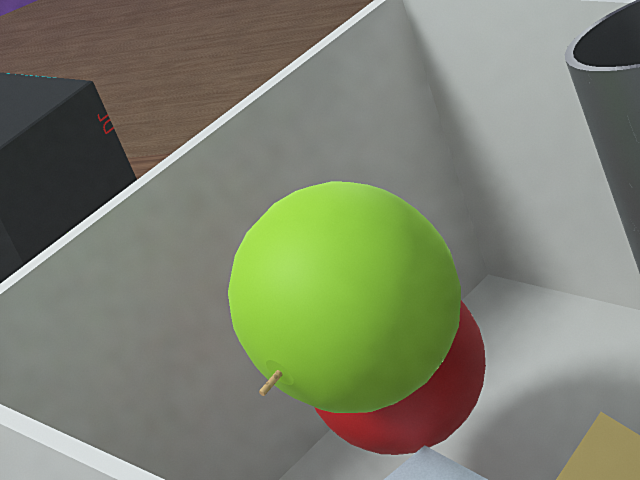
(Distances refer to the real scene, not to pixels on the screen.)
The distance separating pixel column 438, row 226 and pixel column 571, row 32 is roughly 142 mm.
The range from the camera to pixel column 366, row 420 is 547 mm.
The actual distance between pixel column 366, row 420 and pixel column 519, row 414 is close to 123 mm.
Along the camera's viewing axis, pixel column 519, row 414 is 645 mm out.
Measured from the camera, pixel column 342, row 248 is 469 mm away.
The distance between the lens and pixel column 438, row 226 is 711 mm.
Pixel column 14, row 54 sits 3688 mm from the camera.
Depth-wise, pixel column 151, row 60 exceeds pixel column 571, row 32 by 2744 mm.
